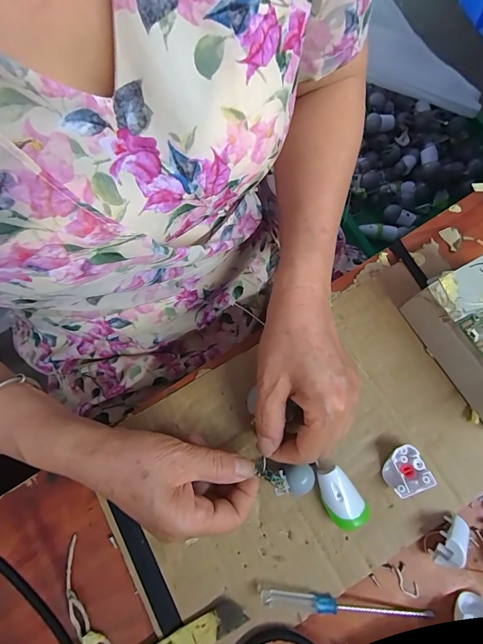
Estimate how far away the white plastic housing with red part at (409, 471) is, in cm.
27.2
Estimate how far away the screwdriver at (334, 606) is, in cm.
25.0
